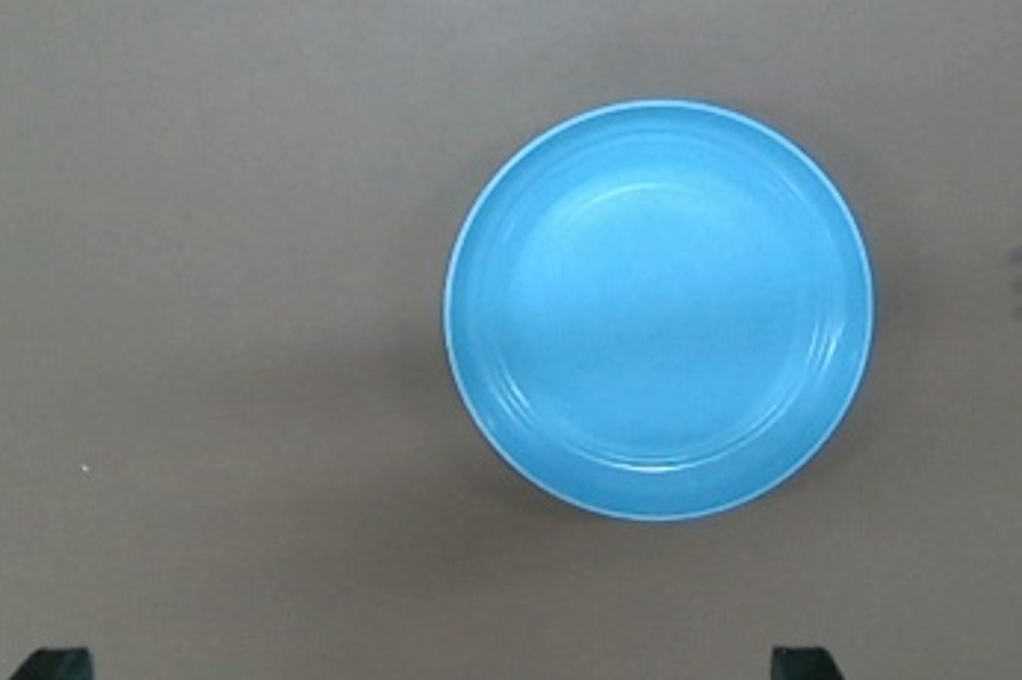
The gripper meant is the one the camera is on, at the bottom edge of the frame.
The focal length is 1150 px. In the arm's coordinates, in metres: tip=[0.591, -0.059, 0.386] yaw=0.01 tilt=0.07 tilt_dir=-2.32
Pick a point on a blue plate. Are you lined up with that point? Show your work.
Blue plate: pixel (660, 279)
Spot straight below the gripper: (526, 259)
Error right in the image ≈ 0.063 m
Error up in the image ≈ -0.011 m
Image right, in the arm's axes = (cos(yaw), sin(yaw)) = (cos(0.01), sin(0.01)) = (1.000, 0.010)
Image up, in the arm's axes = (-sin(yaw), cos(yaw)) = (-0.010, 1.000)
Move = error right * image right + error up * image up = 0.063 * (1.000, 0.010) + (-0.011) * (-0.010, 1.000) = (0.063, -0.010) m
Target = tip + move = (0.591, -0.059) + (0.063, -0.010) = (0.654, -0.069) m
Distance to move = sqrt(0.063^2 + (-0.010)^2) = 0.064 m
Lined up (within 0.02 m)? 0.064 >= 0.02, so no
